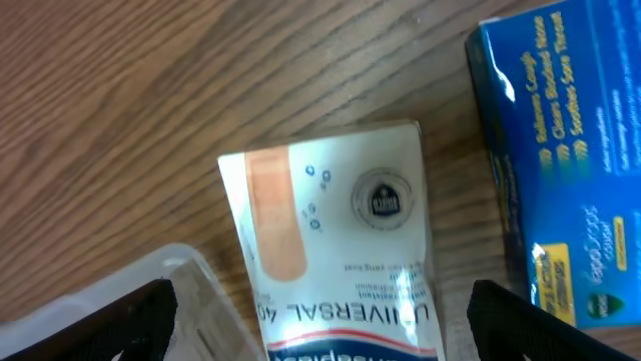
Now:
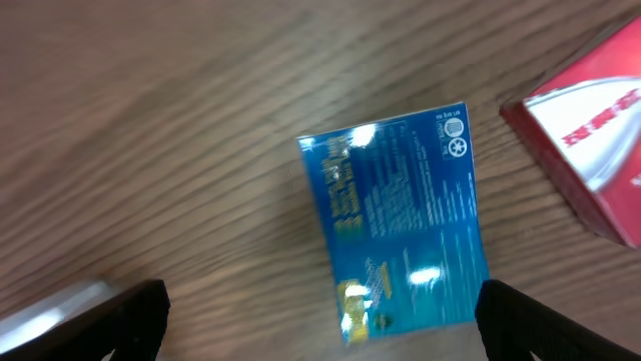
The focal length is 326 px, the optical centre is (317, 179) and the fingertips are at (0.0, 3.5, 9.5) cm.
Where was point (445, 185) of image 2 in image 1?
out of view
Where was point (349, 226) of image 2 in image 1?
[565, 154]
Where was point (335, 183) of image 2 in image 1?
[543, 88]
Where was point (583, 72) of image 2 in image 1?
out of view
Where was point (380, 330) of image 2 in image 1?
[598, 317]
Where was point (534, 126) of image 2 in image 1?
out of view
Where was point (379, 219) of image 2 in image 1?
[621, 144]
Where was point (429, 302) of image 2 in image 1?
out of view
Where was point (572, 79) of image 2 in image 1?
out of view
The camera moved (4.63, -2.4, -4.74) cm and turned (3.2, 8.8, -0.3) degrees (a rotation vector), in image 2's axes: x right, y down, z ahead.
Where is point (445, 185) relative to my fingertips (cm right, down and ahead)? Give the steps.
In image 1: out of view, so can't triangulate
Depth: about 15.5 cm
Right of the camera = (x - centre x) * depth / focal length = (445 - 317) * 15.5 / 326 = 6.1 cm
Down from the camera = (y - centre y) * depth / focal length = (185 - 179) * 15.5 / 326 = 0.3 cm
Offset = (right, down, depth) - fingertips = (6.1, 0.3, 15.5) - (0.0, 3.5, 9.5) = (6.1, -3.2, 6.0) cm
Is that point where the fingertips would close? no
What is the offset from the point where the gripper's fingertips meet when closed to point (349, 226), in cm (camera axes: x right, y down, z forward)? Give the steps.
In image 1: (565, 154)
Lens distortion: small
With the camera's turn undone = (565, 154) rotated by (-3.2, -8.8, 0.3) degrees = (493, 175)
Shift in x = 493 - 349 = 144 px
Pixels from centre = 493 - 317 = 176 px
Depth = (focal length * move right - pixels from centre * move ahead) / shift = (326 * 4.63 - 176 * (-4.74)) / 144 = (1509.38 - (-834.24)) / 144 = 2343.62 / 144 = 16.3 cm
Right of the camera = (x - centre x) * depth / focal length = (349 - 317) * 16.3 / 326 = 1.6 cm
Down from the camera = (y - centre y) * depth / focal length = (226 - 179) * 16.3 / 326 = 2.4 cm
Offset = (right, down, depth) - fingertips = (1.6, 2.4, 16.3) - (0.0, 3.5, 9.5) = (1.6, -1.1, 6.8) cm
Is that point where the fingertips would close? no
